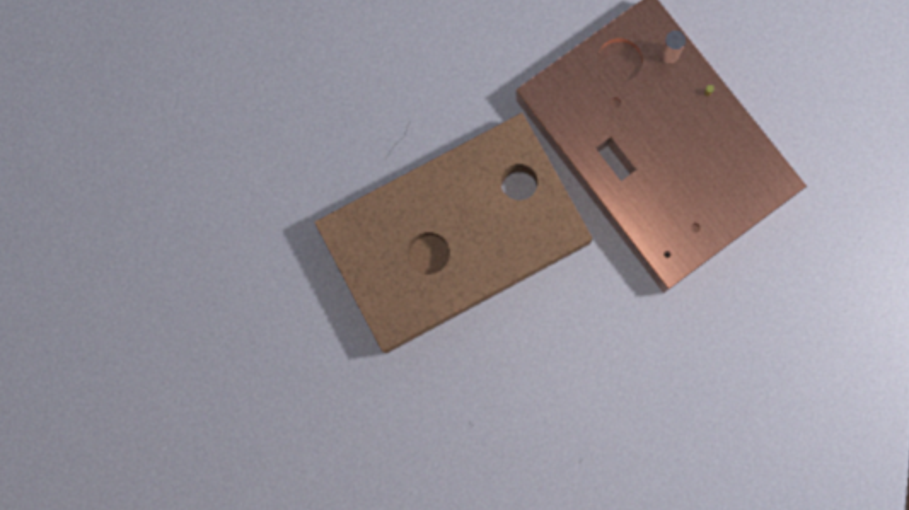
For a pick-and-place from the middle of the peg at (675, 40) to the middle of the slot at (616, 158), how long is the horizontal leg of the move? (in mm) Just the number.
67
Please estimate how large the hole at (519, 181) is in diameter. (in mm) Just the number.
20
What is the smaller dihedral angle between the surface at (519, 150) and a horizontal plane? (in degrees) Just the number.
0
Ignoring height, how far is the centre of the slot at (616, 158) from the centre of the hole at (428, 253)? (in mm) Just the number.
115
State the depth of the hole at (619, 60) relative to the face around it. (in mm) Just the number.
4
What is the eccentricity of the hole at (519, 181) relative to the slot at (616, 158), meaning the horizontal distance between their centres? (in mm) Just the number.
54
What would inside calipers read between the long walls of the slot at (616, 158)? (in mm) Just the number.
11
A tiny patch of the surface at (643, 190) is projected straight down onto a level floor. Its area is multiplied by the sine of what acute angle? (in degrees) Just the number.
90
